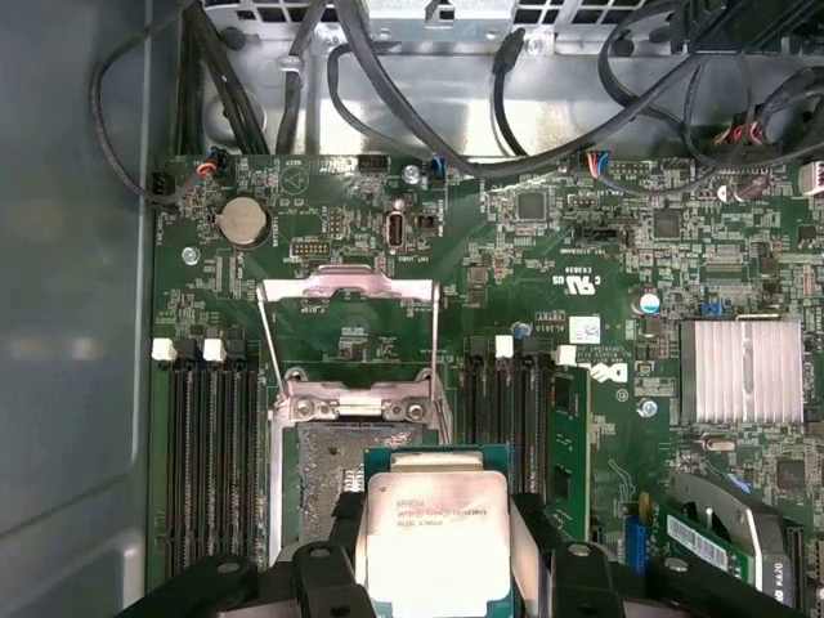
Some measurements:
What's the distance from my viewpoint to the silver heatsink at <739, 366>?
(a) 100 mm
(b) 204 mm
b
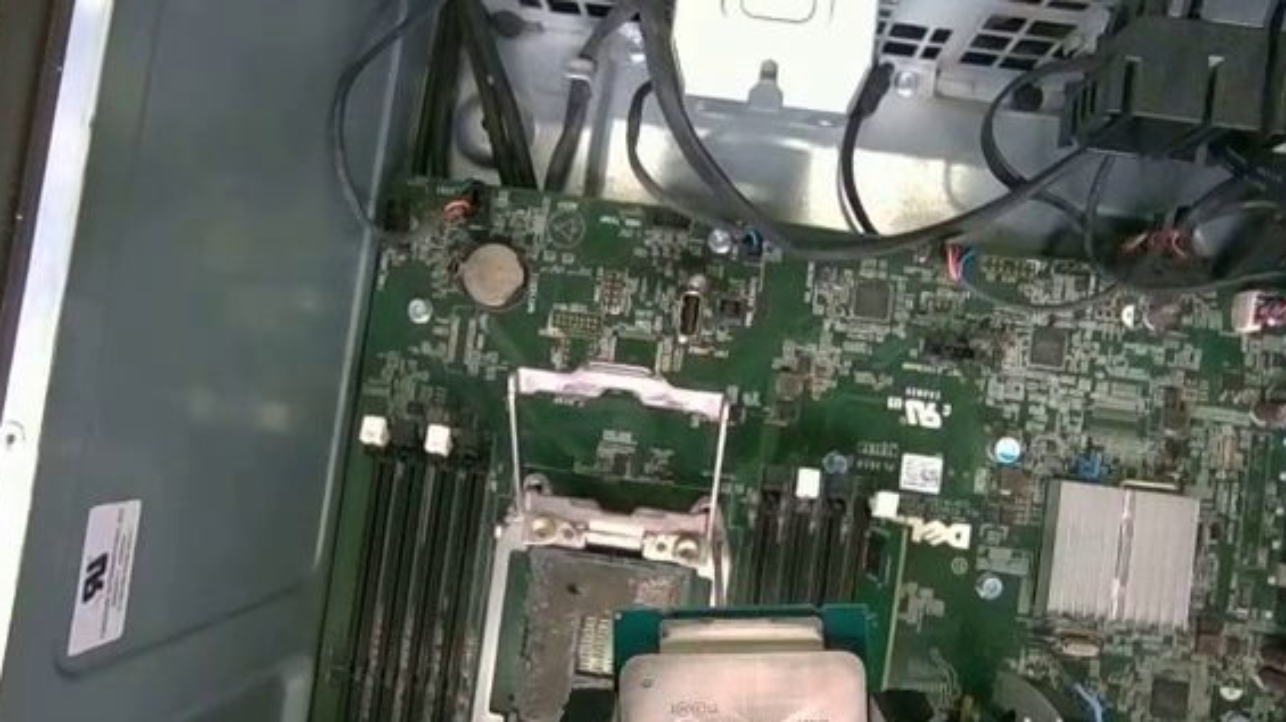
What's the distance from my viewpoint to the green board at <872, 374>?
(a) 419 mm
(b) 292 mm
b
